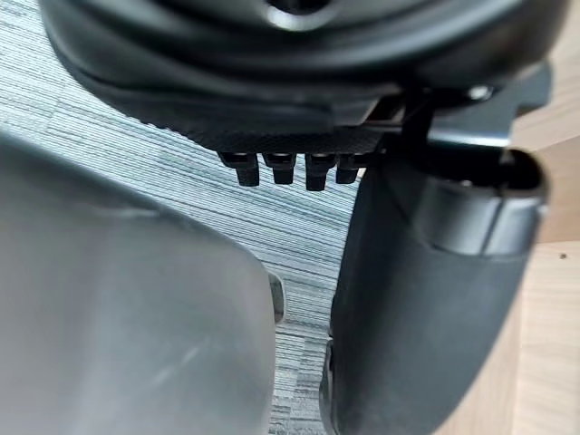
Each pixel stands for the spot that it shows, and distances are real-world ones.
The vector from the point at (29,159) to the point at (169,381) has a length of 57 millimeters.
Measured in 3D, the distance from the point at (217,191) to the point at (163,278) is 439 millimeters.
In camera coordinates, the point at (169,381) has a depth of 67 millimeters.
In this photo, of the point at (29,159) and the point at (257,194), the one closer to the camera is the point at (29,159).
Between the point at (409,302) and the point at (231,410), the one that lies farther from the camera is the point at (231,410).
The point at (217,191) lies at roughly 488 millimeters from the camera.
In this image, the depth of the point at (163,278) is roughly 72 millimeters.
